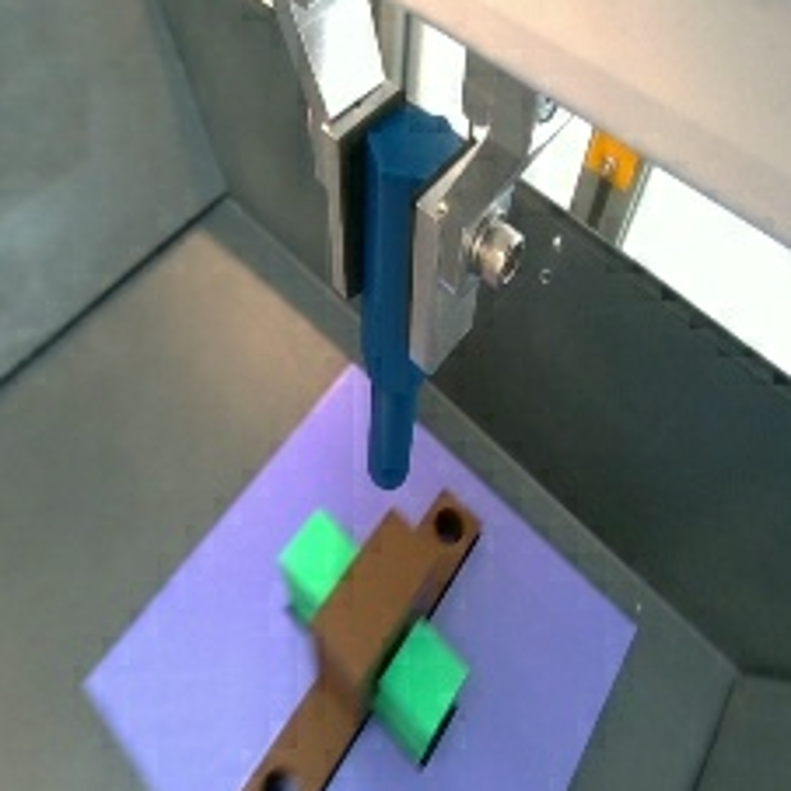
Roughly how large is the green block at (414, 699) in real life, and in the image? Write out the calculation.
Real size ≈ 5.0 cm
Edges: (392, 734), (447, 649)
Size in pixels = √((447 - 392)² + (734 - 649)²) = 101 px
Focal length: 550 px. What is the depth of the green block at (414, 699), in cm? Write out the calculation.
Depth = focal length · real size / size in pixels = 550 · 5.0 / 101 = 27.2 cm
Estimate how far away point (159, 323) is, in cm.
48.4
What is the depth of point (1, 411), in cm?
44.2
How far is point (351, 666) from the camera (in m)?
0.24
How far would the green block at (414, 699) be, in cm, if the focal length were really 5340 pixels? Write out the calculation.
Depth = focal length · real size / size in pixels = 5340 · 5.0 / 101 = 264.4 cm
